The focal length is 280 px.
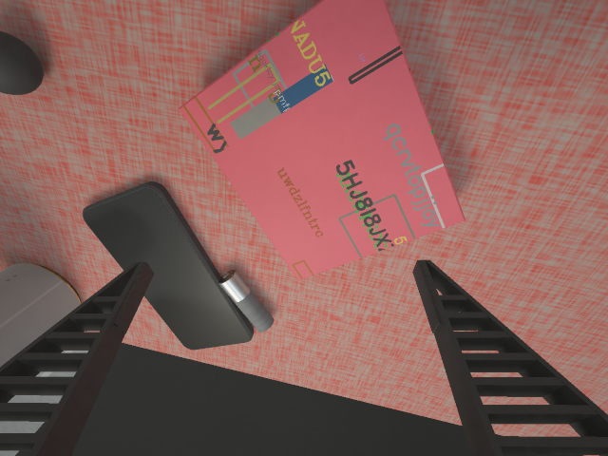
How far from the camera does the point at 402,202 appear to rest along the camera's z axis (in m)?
0.14

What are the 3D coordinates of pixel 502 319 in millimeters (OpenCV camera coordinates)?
(130, 60, 187)

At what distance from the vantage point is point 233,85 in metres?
0.12

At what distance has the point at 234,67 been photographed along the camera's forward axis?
11.8 centimetres

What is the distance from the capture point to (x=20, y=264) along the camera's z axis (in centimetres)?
22.5

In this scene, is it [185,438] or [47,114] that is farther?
[185,438]

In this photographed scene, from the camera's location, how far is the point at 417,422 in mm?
537

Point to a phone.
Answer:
(173,262)

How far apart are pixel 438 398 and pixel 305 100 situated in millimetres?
253

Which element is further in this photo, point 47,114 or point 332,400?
point 332,400

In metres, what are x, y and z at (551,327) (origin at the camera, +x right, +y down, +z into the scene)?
(0.160, 0.064, 0.184)

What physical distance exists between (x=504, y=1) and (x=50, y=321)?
33.2 cm

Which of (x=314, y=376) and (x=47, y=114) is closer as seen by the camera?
(x=47, y=114)

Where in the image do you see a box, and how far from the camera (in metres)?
(329, 139), 0.126 metres

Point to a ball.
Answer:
(18, 66)

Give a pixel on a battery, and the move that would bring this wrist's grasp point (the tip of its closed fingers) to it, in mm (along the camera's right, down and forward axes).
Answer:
(246,300), offset (-32, 37, 103)

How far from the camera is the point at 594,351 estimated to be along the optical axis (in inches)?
7.41

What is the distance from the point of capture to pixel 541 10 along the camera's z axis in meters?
0.11

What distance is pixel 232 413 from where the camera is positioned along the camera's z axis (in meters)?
0.50

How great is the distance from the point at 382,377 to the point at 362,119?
20.8cm

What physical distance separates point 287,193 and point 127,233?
4.76 inches
